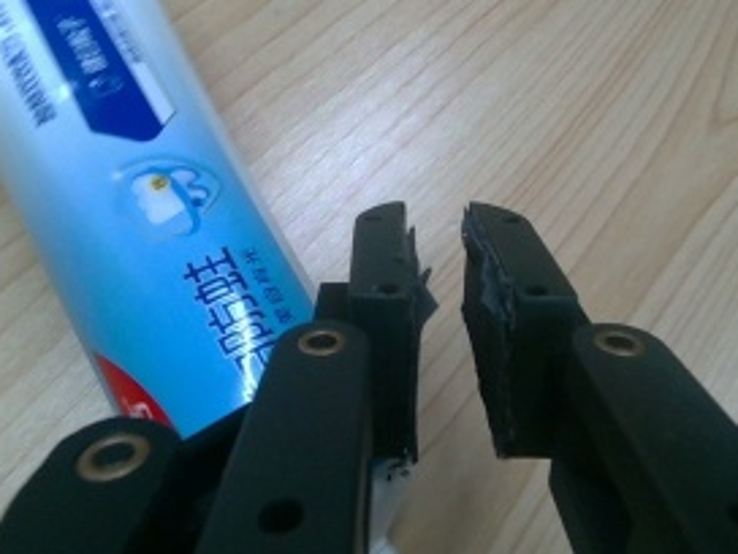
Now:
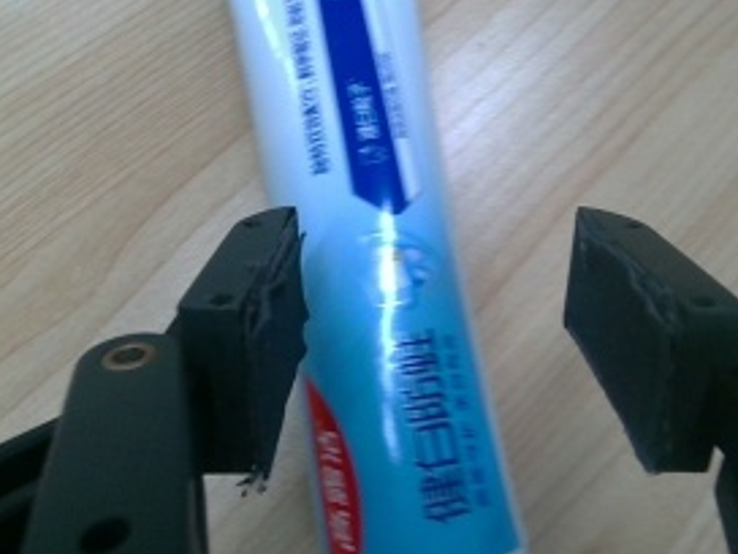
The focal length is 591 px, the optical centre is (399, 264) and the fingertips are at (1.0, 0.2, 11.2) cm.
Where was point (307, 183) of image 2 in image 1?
[35, 134]
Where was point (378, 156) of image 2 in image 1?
[112, 85]
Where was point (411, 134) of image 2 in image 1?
[148, 58]
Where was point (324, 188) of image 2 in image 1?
[55, 135]
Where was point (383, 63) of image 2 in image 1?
out of view
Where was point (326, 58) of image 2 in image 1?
out of view
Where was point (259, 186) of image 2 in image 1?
out of view
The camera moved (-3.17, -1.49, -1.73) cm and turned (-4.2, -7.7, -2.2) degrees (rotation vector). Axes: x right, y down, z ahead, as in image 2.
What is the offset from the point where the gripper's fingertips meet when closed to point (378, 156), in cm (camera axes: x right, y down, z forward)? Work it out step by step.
Match in image 1: (112, 85)
Lens distortion: small
Without the rotation = (112, 85) rotated by (4.2, 7.7, 2.2) degrees = (206, 38)
Shift in x = 206 - 378 = -172 px
Pixels from centre = 206 - 399 = -193 px
Depth = (focal length × move right - pixels from centre × move ahead) / shift = (591 × (-3.17) - (-193) × (-1.73)) / (-172) = (-1873.47 - 333.89) / (-172) = -2207.36 / (-172) = 12.8 cm
Right of the camera = (x - centre x) × depth / focal length = (378 - 399) × 12.8 / 591 = -0.5 cm
Down from the camera = (y - centre y) × depth / focal length = (156 - 264) × 12.8 / 591 = -2.3 cm
Offset = (right, down, depth) - fingertips = (-0.5, -2.3, 12.8) - (1.0, 0.2, 11.2) = (-1.5, -2.5, 1.6) cm
Is that point where the fingertips would close? no
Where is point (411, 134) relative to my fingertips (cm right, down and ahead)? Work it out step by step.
Match in image 1: (148, 58)
Lens distortion: small
Without the rotation = (148, 58) rotated by (4.2, 7.7, 2.2) degrees = (240, 11)
Shift in x = 240 - 411 = -171 px
Pixels from centre = 240 - 399 = -159 px
Depth = (focal length × move right - pixels from centre × move ahead) / shift = (591 × (-3.17) - (-159) × (-1.73)) / (-171) = (-1873.47 - 275.07) / (-171) = -2148.54 / (-171) = 12.6 cm
Right of the camera = (x - centre x) × depth / focal length = (411 - 399) × 12.6 / 591 = 0.3 cm
Down from the camera = (y - centre y) × depth / focal length = (134 - 264) × 12.6 / 591 = -2.8 cm
Offset = (right, down, depth) - fingertips = (0.3, -2.8, 12.6) - (1.0, 0.2, 11.2) = (-0.7, -3.0, 1.4) cm
Is that point where the fingertips would close? no
